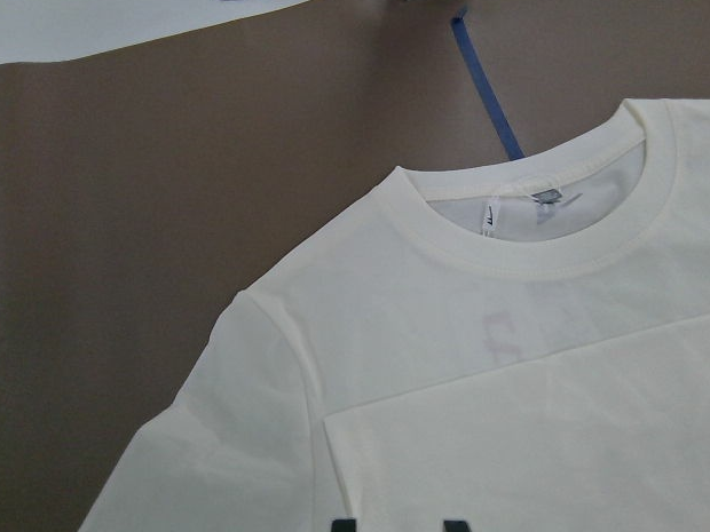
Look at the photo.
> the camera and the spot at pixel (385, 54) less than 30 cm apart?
No
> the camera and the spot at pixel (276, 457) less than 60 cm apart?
Yes
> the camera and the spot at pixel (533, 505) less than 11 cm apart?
No
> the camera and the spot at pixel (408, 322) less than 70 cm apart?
Yes
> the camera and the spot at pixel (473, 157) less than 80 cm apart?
Yes
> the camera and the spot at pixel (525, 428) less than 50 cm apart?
Yes
